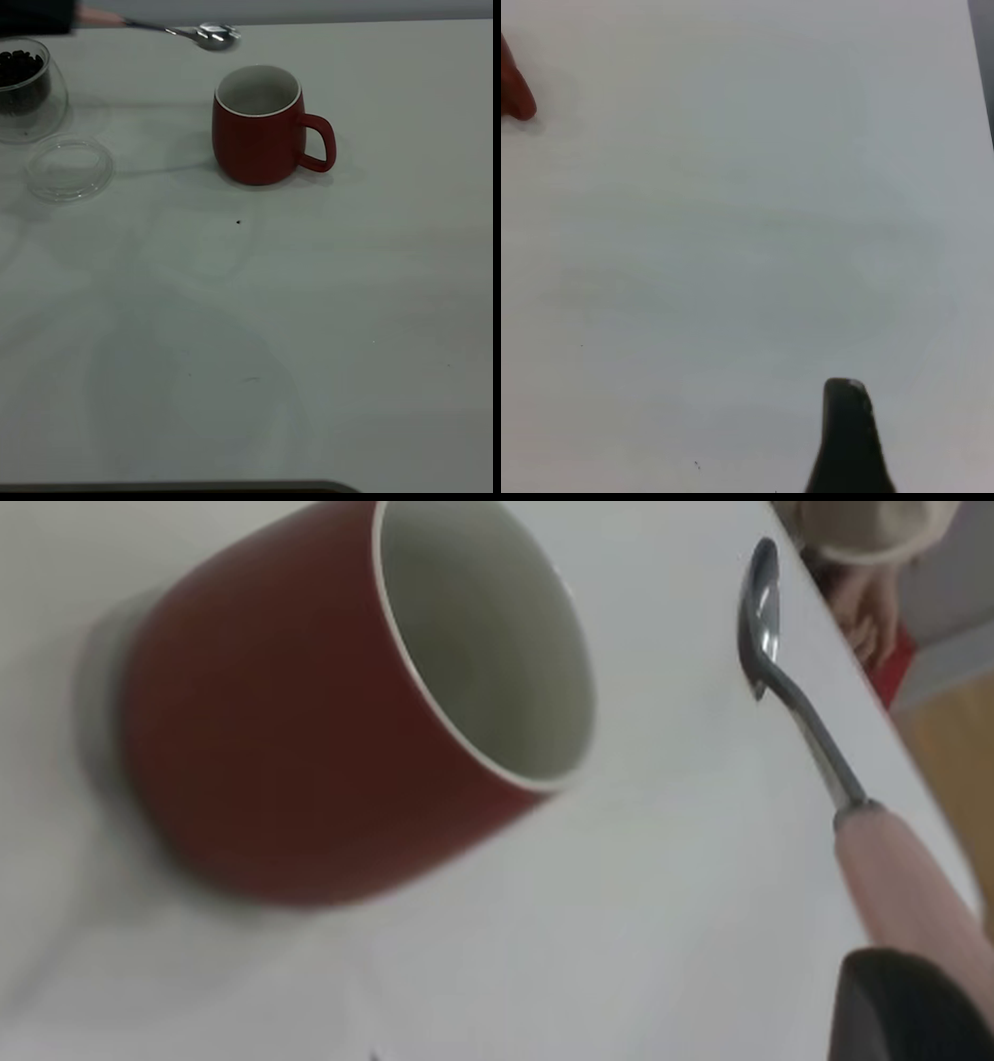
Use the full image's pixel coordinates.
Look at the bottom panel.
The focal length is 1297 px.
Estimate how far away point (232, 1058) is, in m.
0.301
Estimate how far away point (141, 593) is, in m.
0.334
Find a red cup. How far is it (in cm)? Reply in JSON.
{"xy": [317, 725], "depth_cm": 27.0}
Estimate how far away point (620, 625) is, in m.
0.552
